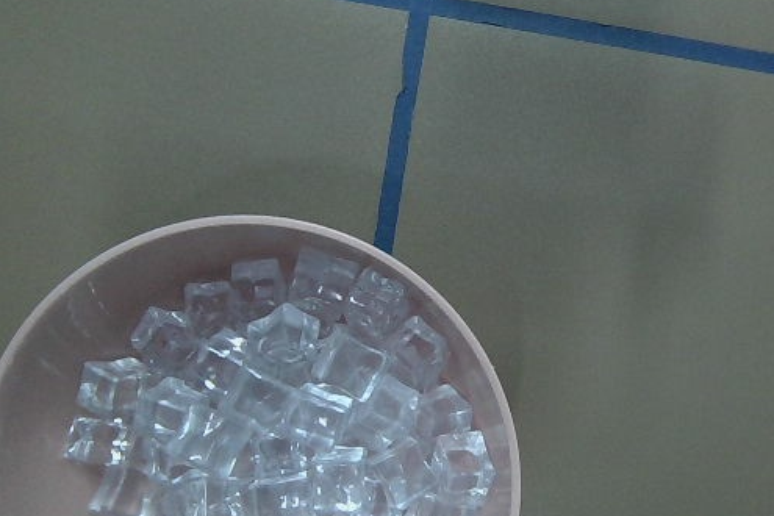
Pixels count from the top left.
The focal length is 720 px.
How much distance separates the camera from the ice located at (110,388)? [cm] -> 31
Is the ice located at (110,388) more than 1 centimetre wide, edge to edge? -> yes
